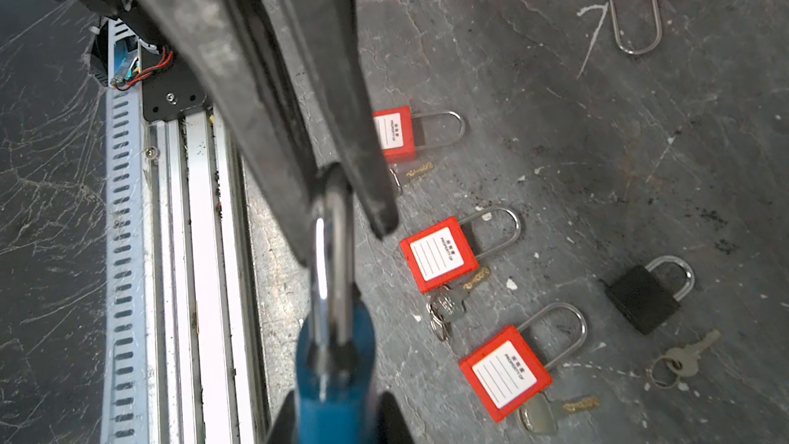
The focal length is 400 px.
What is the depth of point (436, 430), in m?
0.28
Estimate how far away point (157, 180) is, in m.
0.38
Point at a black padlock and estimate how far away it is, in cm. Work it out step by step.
Pixel: (637, 293)
Opposite edges: (623, 314), (686, 262)
Span in pixels = √((686 - 623)² + (314 - 262)²) = 82 px
True span ≈ 5.5 cm
Depth = focal length × true span / span in pixels = 400 × 5.5 / 82 = 26.8 cm
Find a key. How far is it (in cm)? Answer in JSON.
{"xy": [680, 356], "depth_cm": 25.5}
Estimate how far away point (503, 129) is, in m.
0.32
